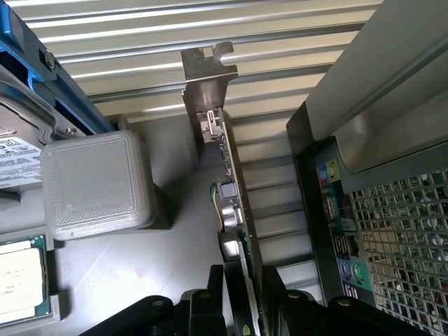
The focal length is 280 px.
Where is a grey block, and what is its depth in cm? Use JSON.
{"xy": [98, 185], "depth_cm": 7.5}
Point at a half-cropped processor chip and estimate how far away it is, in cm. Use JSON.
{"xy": [17, 280], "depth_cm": 18.3}
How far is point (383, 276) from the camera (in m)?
0.15
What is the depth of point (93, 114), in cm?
14.5
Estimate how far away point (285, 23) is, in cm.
26.4
